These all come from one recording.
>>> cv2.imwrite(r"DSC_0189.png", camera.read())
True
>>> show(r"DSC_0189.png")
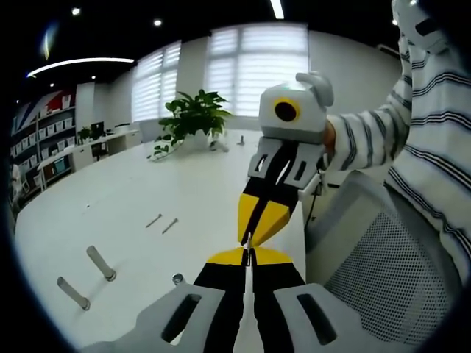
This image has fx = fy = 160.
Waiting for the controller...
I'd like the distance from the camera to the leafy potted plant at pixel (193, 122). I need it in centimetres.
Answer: approx. 75.7 cm
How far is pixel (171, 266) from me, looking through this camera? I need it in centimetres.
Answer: approx. 20.5 cm
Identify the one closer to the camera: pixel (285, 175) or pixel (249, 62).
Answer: pixel (285, 175)
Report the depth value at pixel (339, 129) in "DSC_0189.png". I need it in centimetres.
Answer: approx. 19.6 cm
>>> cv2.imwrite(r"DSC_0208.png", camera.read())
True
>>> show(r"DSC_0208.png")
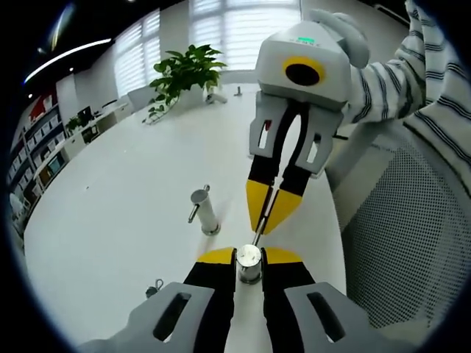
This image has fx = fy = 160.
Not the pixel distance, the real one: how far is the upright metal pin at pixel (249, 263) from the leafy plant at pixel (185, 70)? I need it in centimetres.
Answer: approx. 78.1 cm
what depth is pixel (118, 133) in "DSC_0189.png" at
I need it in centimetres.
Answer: approx. 234.9 cm
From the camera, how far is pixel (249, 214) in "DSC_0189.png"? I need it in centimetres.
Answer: approx. 14.4 cm
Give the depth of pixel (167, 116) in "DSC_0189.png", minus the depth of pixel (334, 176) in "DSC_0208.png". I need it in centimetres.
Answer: 242.0 cm
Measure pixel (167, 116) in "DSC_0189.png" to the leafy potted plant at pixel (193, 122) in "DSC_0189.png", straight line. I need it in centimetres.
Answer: approx. 256.7 cm
